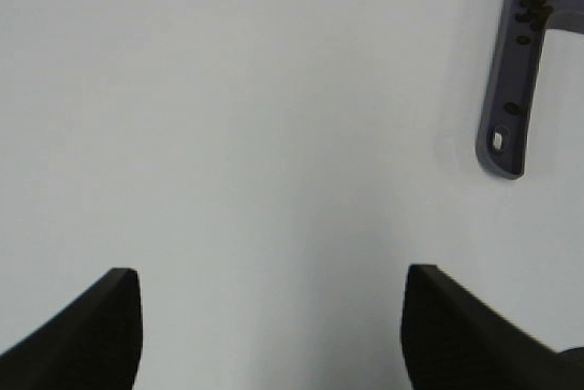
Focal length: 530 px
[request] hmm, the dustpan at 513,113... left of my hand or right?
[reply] right
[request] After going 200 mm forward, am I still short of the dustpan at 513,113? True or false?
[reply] true
